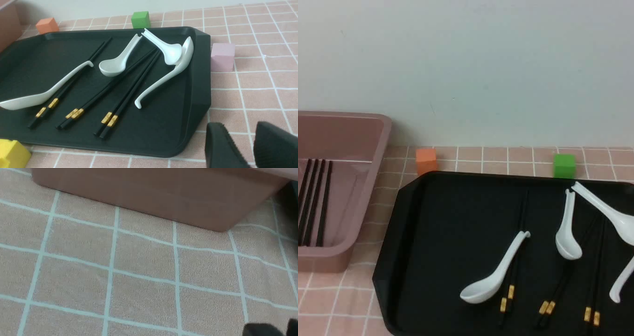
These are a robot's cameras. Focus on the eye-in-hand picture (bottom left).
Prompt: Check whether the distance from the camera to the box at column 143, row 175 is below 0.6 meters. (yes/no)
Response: Yes.

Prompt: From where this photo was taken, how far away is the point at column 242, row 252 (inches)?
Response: 13.8 inches.

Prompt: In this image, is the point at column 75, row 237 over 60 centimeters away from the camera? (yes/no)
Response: No.

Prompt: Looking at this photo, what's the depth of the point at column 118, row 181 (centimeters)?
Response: 30.8 centimeters.

